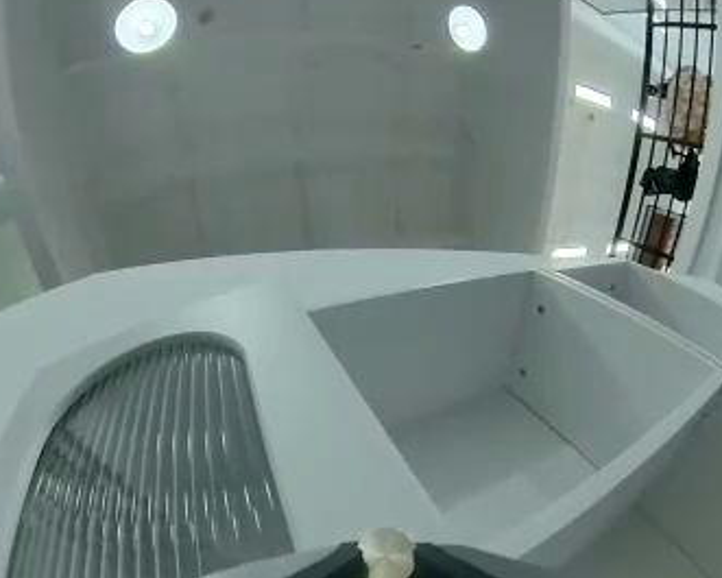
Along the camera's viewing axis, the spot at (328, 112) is 3.86 meters out.
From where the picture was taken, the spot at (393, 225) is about 4.62 meters away.
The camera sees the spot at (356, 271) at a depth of 1.31 meters.
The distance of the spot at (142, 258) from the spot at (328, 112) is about 2.75 meters.
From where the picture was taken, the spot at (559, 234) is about 4.94 meters away.
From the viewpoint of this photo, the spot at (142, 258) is 3.79 meters away.
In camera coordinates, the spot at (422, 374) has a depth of 0.49 meters.
